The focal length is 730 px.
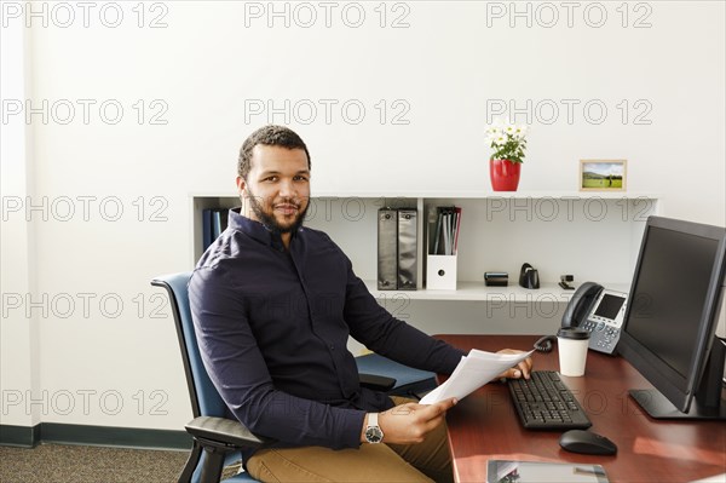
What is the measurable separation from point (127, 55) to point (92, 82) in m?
0.21

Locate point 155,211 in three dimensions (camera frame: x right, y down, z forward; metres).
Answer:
(-0.93, -0.14, 3.28)

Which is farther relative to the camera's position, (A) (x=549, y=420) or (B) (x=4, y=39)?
(B) (x=4, y=39)

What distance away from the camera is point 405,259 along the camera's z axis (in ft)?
9.25

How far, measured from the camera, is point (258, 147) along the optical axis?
1.97m

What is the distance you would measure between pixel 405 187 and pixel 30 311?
1.81m

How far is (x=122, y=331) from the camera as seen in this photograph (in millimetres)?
3357

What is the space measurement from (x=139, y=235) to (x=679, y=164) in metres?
2.32

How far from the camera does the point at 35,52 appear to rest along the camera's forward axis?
329 centimetres

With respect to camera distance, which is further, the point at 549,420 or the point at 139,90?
the point at 139,90

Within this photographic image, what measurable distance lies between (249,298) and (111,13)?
199cm

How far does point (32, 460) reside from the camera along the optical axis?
127 inches

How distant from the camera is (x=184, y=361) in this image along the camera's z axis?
6.10ft

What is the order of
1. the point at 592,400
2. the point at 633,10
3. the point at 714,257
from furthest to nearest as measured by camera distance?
the point at 633,10
the point at 592,400
the point at 714,257

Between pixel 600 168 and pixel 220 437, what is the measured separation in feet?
6.10

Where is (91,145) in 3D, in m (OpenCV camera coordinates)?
(-1.23, -0.43, 3.30)

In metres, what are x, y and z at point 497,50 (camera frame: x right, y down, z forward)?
(0.55, -0.78, 3.01)

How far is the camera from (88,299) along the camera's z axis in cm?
337

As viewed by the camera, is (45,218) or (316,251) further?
(45,218)

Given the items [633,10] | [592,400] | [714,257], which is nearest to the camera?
[714,257]

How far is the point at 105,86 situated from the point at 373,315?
5.97 ft

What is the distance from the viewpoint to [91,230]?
131 inches

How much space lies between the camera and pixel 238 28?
10.3 ft
